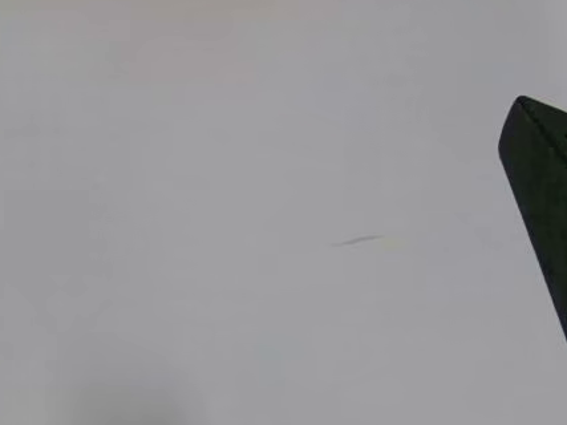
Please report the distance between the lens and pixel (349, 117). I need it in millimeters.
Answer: around 357 millimeters
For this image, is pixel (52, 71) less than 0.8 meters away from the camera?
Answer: yes
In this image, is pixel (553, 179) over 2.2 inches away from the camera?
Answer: yes
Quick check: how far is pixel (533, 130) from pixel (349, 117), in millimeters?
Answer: around 238 millimeters
